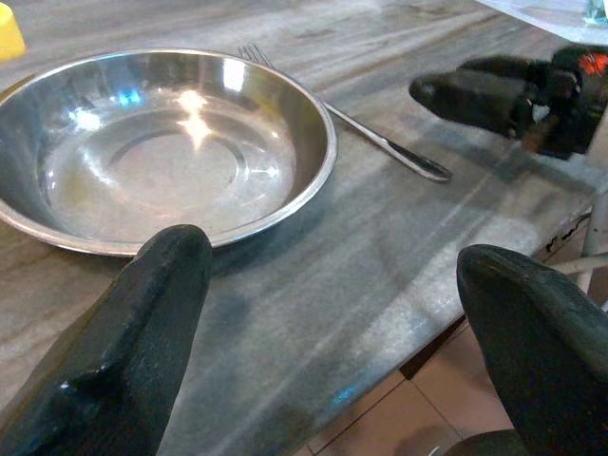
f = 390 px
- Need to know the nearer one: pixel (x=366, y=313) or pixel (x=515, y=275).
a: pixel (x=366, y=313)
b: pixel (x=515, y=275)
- b
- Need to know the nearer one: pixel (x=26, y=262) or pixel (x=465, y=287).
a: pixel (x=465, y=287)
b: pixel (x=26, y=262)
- a
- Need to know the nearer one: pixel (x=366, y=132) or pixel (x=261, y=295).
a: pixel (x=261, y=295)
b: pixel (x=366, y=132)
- a
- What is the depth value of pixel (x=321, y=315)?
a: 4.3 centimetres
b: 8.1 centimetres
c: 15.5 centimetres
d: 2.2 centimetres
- c
